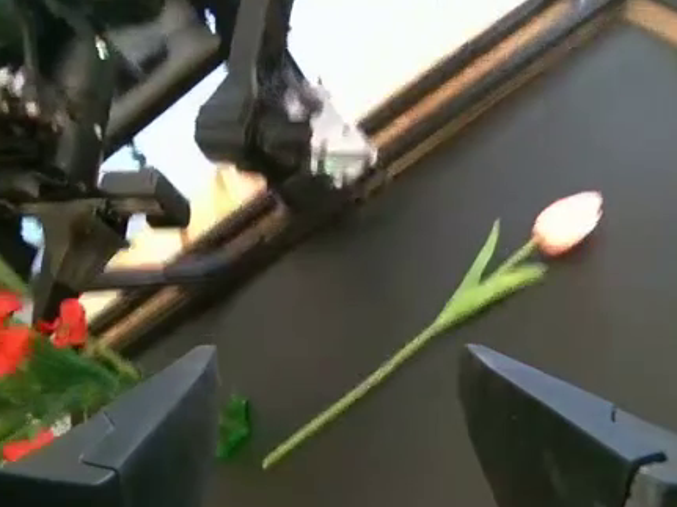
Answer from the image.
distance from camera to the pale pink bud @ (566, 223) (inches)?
15.2 in
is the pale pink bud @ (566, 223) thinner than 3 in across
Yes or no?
yes
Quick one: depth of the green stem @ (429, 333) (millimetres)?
423 mm
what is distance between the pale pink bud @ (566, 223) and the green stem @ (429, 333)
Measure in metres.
0.135 m
